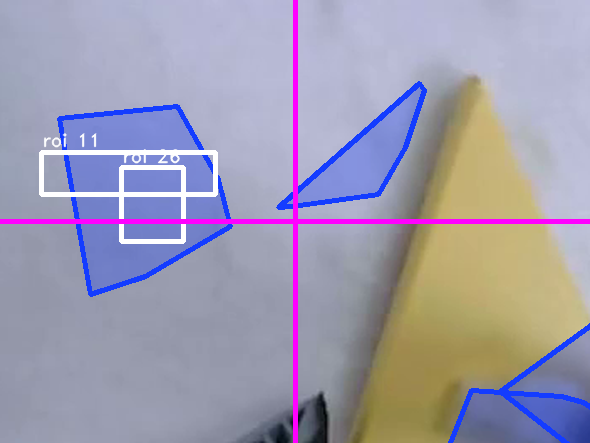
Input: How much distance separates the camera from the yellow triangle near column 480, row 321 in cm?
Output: 11.1cm
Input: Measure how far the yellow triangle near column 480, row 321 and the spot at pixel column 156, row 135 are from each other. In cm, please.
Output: 5.6cm
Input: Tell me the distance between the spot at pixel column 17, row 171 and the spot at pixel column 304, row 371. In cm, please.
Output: 5.3cm
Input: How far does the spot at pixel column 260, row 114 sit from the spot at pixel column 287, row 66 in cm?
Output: 0.8cm
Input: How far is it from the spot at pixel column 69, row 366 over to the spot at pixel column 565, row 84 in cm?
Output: 8.9cm
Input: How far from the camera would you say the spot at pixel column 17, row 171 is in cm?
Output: 12.0cm
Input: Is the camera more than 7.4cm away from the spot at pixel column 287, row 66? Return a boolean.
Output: True
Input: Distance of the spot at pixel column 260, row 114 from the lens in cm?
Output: 11.6cm
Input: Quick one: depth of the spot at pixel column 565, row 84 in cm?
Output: 11.3cm
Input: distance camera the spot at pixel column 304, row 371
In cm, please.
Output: 12.3cm
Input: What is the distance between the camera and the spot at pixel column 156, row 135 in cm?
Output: 11.8cm
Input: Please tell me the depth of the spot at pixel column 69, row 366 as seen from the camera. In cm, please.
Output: 12.5cm
